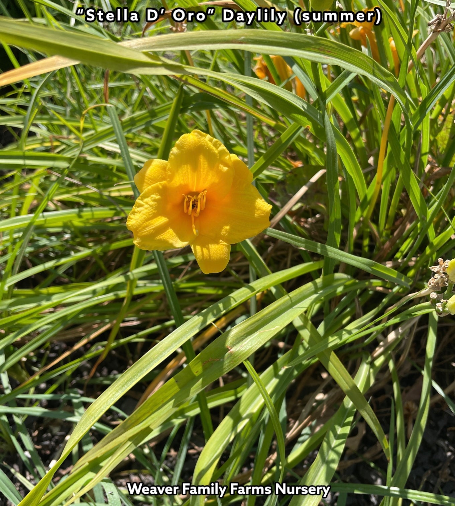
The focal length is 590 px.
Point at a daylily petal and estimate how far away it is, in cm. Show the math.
Pixel: (235, 210)
Endpoints: (216, 241), (251, 174)
Size in the image = √((251 - 216)² + (241 - 174)²) = 76 px
True size ≈ 3.6 cm
Distance = focal length × true size / size in the image = 590 × 3.6 / 76 = 27.9 cm
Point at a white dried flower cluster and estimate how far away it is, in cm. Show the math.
Pixel: (439, 286)
Endpoints: (439, 258), (439, 316)
Size in the image = 316 - 258 = 58 px
True size ≈ 2.5 cm
Distance = focal length × true size / size in the image = 590 × 2.5 / 58 = 25.4 cm
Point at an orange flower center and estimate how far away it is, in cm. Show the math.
Pixel: (194, 207)
Endpoints: (194, 234), (201, 191)
Size in the image = √((201 - 194)² + (234 - 191)²) = 44 px
True size ≈ 2.2 cm
Distance = focal length × true size / size in the image = 590 × 2.2 / 44 = 29.5 cm
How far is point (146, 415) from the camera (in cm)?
27.1
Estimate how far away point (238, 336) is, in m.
0.28
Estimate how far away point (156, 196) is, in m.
0.28
